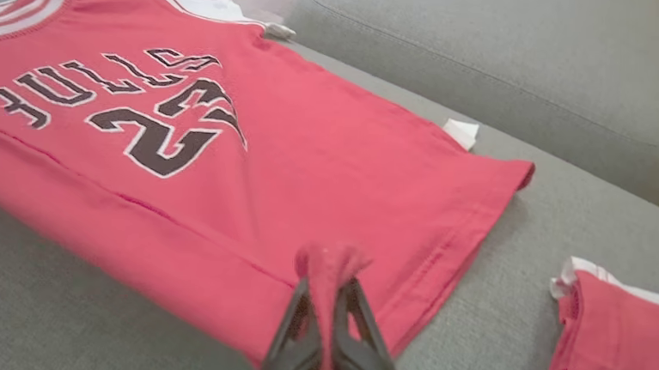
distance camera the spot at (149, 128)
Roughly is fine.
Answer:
The spot at (149, 128) sits about 0.25 metres away.
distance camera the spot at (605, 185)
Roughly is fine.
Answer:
The spot at (605, 185) sits about 0.36 metres away.
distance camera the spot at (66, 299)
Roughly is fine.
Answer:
The spot at (66, 299) sits about 0.18 metres away.
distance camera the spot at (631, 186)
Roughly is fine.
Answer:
The spot at (631, 186) sits about 0.52 metres away.
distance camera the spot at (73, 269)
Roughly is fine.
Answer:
The spot at (73, 269) sits about 0.19 metres away.
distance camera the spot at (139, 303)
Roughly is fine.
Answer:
The spot at (139, 303) sits about 0.18 metres away.
